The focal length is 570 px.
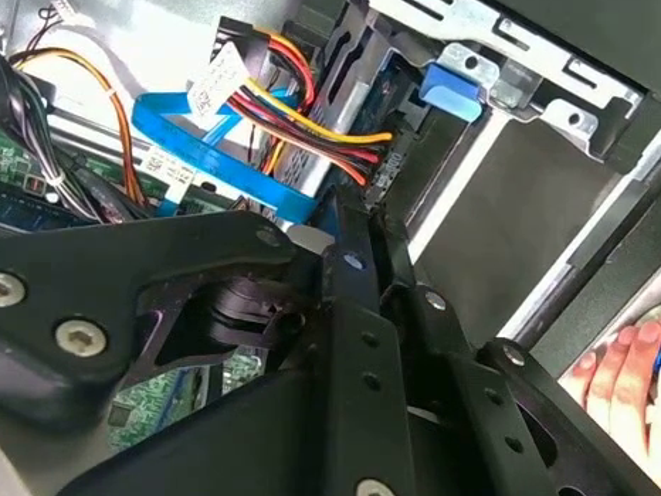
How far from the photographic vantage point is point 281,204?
0.555ft

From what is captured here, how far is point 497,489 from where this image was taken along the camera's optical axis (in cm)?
7.4

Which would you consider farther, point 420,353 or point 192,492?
point 420,353

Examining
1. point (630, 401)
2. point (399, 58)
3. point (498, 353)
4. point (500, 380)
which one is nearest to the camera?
point (500, 380)

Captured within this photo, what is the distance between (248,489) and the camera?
0.216 ft

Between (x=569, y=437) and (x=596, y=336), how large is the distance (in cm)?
9.2

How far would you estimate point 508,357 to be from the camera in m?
0.12

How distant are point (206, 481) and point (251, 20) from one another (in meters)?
0.26

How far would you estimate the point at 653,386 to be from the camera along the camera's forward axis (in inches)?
15.61

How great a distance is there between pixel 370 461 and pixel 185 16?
26.7 cm

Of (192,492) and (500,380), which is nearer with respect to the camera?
(192,492)

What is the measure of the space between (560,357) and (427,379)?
10.0cm

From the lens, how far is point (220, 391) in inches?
12.82

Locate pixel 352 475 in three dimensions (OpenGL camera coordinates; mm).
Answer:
(3, -26, -65)

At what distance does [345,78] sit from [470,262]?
0.363 feet

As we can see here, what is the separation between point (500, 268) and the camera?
8.81 inches

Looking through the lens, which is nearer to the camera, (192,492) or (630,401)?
(192,492)

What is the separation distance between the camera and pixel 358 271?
0.378 ft

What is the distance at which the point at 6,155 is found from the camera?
0.29 metres

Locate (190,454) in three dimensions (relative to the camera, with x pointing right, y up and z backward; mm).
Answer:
(-17, -25, -67)

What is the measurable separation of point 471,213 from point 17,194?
23.5 centimetres

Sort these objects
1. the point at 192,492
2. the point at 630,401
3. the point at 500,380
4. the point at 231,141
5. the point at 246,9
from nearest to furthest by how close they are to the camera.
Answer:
1. the point at 192,492
2. the point at 500,380
3. the point at 246,9
4. the point at 231,141
5. the point at 630,401

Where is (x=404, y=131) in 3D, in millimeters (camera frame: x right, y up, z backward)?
(20, 32, -155)
